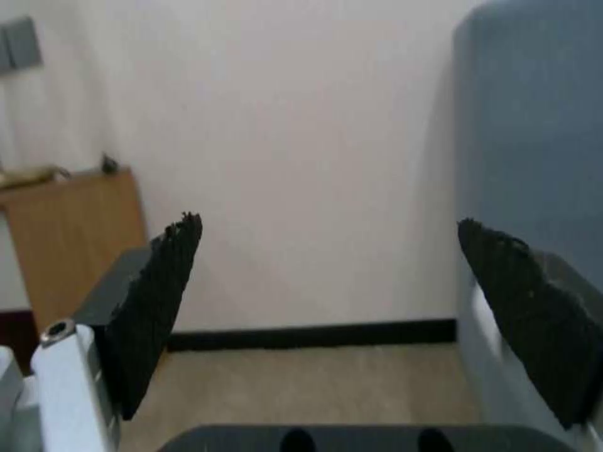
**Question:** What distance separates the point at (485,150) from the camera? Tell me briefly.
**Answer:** Maybe 0.535 m.

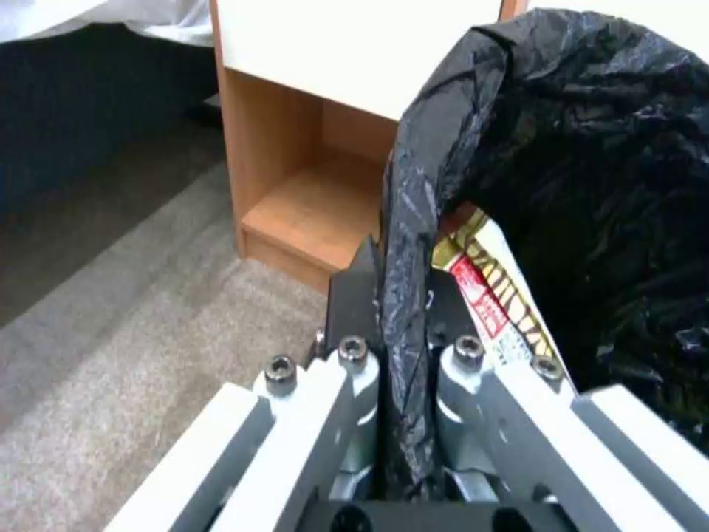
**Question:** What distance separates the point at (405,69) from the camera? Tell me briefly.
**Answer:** Maybe 0.404 m.

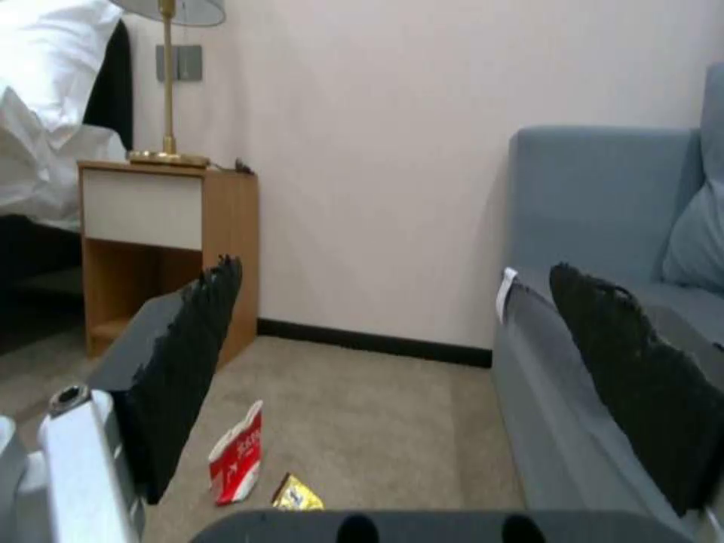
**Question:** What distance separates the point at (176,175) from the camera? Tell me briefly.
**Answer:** Maybe 0.978 m.

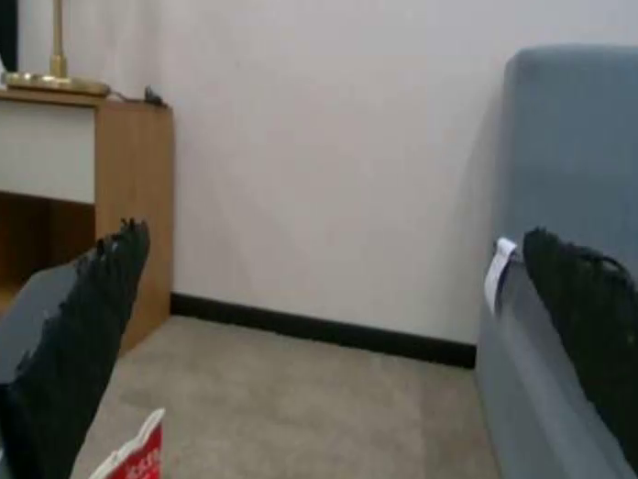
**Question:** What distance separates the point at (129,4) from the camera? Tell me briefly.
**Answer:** Maybe 1.192 m.

